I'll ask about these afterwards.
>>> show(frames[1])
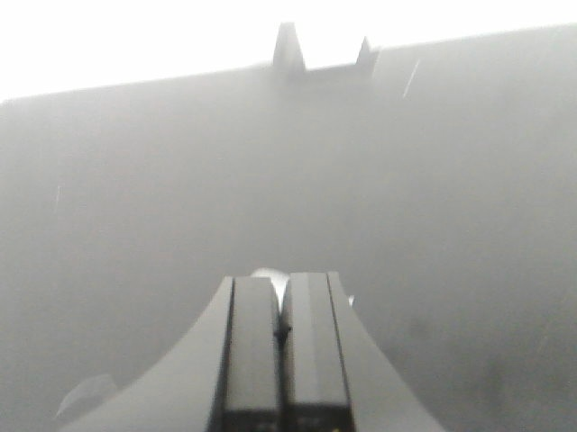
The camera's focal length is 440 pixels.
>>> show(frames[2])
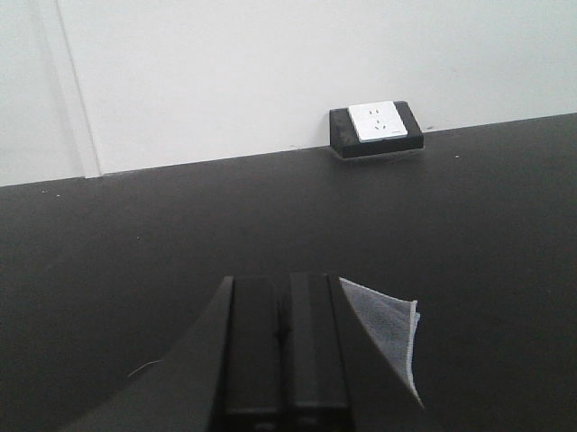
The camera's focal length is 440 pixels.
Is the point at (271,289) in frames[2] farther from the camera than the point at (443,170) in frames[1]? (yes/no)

No.

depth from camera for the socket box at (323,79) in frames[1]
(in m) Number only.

0.73

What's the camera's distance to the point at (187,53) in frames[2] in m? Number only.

0.76

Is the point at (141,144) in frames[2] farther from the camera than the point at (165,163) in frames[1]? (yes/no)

Yes.

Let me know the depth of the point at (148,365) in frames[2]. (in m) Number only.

0.35

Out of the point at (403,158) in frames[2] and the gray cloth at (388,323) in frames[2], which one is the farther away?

point at (403,158) in frames[2]

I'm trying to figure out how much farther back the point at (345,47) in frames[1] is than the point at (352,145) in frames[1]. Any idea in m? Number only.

0.13

